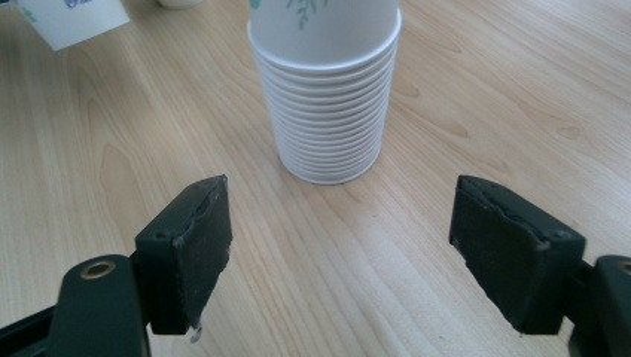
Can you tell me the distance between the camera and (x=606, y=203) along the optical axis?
0.640ft

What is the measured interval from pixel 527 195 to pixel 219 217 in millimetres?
195

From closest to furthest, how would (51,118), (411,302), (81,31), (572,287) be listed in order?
(572,287) → (411,302) → (81,31) → (51,118)

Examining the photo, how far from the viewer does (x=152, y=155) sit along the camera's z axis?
23.8cm

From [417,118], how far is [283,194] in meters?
0.114

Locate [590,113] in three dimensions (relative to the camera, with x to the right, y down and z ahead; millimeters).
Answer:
(198, -46, 231)

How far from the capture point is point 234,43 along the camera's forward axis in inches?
11.84

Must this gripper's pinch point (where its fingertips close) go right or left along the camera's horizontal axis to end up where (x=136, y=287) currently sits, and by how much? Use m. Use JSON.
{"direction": "left", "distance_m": 0.042}

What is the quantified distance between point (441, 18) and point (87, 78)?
12.94 inches

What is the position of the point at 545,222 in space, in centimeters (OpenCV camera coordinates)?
(5.0, 1.0, 6.9)

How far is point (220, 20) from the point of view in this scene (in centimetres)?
32.2

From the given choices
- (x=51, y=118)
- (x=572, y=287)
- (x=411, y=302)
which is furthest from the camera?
(x=51, y=118)

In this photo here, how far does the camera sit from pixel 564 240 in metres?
0.063

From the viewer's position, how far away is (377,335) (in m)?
0.166

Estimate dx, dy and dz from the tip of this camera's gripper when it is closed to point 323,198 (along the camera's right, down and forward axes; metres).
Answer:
(-0.003, 0.007, 0.097)

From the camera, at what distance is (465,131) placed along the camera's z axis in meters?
0.230

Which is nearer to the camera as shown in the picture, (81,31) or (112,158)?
(81,31)

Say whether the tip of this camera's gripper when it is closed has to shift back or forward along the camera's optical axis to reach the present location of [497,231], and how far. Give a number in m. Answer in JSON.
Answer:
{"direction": "back", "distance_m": 0.035}

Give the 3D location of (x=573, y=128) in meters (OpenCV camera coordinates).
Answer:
(0.182, -0.035, 0.225)

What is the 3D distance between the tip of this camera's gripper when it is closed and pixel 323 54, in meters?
0.060

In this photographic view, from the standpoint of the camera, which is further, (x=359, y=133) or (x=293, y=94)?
(x=359, y=133)

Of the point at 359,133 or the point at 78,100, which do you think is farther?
the point at 78,100

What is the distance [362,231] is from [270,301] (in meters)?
0.067

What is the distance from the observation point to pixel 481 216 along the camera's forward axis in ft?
0.272

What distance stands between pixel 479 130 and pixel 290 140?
13.9cm

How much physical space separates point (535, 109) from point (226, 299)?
0.249 meters

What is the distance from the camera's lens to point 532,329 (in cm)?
7.1
